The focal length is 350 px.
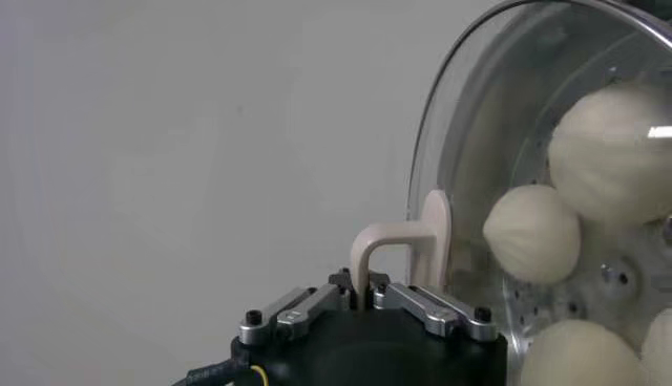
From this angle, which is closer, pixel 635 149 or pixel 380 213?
pixel 635 149

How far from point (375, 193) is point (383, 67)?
176 millimetres

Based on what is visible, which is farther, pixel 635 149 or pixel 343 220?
pixel 343 220

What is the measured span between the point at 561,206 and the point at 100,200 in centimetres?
56.2

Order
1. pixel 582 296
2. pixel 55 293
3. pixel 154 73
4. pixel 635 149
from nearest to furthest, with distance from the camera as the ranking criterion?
pixel 635 149 → pixel 582 296 → pixel 154 73 → pixel 55 293

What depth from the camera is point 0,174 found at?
1.597ft

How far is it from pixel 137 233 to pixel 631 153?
556mm

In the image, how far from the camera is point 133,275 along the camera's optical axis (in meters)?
0.508

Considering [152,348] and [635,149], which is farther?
[152,348]

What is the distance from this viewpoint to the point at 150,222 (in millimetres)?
499

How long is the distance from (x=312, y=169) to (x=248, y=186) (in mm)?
95

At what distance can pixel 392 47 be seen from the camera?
47.1 centimetres

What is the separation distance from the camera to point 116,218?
0.497 m

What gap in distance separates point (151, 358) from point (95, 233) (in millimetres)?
208

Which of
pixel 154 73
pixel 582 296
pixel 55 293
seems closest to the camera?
pixel 582 296

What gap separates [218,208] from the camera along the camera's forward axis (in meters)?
0.498

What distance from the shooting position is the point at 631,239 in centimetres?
20.3

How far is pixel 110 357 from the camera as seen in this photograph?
0.523 metres

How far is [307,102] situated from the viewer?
0.485 meters

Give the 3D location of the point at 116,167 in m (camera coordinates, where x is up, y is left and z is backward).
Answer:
(0.041, 0.319, -0.488)

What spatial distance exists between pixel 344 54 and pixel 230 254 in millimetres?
329

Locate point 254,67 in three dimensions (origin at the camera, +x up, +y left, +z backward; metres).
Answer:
(0.178, 0.117, -0.475)

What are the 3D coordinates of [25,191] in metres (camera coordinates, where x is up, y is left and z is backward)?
(0.007, 0.451, -0.490)
